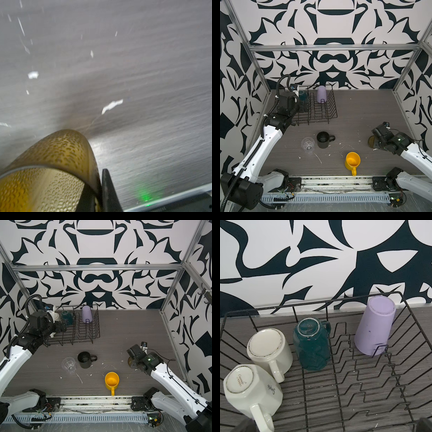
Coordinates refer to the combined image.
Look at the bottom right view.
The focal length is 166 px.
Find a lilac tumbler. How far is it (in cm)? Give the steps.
Pixel: (374, 326)
Opposite edges: (365, 354), (385, 296)
Apparent size = √((385 − 365)² + (354 − 296)²) = 61 px
Physical size ≈ 15.1 cm
Distance = focal length × physical size ÷ apparent size = 166 × 15.1 ÷ 61 = 41.1 cm
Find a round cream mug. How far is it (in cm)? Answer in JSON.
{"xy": [269, 351], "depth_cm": 33.9}
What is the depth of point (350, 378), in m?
0.422
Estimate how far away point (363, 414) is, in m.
0.373
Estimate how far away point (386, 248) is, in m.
0.457
